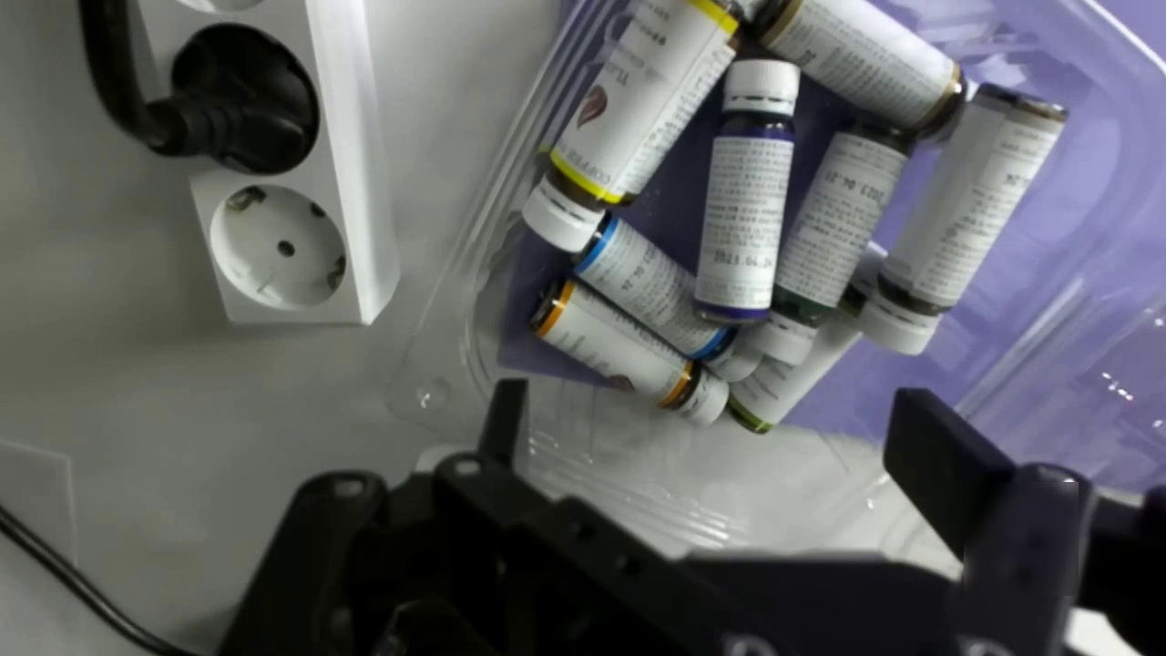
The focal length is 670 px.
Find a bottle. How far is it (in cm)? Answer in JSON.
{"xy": [754, 139], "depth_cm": 19.3}
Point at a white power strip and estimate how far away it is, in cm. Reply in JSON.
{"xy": [297, 224], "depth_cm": 21.9}
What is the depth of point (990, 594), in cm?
8.0
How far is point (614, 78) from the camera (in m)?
0.173
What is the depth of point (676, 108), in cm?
17.6
